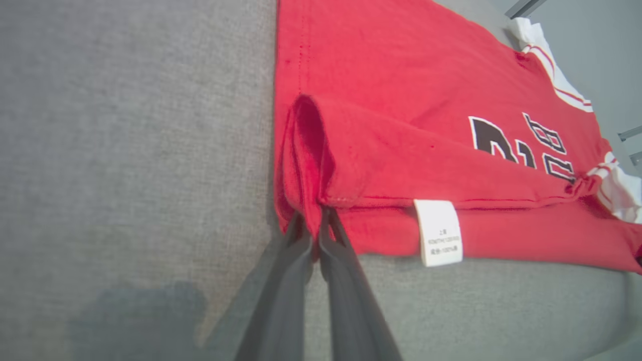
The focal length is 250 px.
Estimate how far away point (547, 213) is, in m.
0.194
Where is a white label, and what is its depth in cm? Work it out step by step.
Pixel: (442, 247)
Edges: (435, 200), (443, 264)
Size in the image = sqrt((443 - 435)^2 + (264 - 200)^2) = 64 px
True size ≈ 3.3 cm
Distance = focal length * true size / size in the image = 250 * 3.3 / 64 = 12.9 cm
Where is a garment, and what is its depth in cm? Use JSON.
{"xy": [427, 114], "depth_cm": 16.2}
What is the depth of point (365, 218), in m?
0.118
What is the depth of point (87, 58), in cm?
9.0
